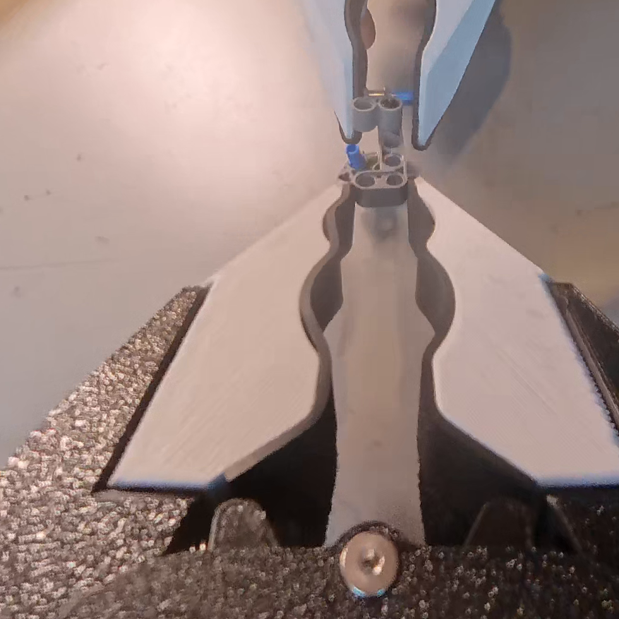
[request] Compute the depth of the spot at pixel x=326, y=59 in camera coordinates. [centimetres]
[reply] 15.0
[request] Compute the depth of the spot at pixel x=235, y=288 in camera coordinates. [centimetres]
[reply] 9.9
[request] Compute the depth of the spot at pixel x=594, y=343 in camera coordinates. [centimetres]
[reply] 7.9
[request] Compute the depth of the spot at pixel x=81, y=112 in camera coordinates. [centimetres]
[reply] 24.9
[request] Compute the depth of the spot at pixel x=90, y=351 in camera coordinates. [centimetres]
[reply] 20.5
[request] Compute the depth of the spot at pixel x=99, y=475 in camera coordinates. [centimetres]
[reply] 7.2
